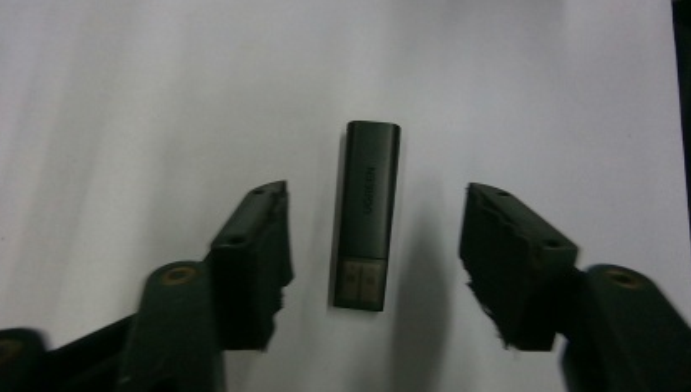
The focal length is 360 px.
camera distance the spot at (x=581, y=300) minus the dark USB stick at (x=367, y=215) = -2.0 inches
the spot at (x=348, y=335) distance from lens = 4.6 inches
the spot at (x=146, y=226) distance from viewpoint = 4.9 inches
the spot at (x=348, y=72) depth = 5.4 inches
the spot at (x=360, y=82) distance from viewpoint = 5.4 inches
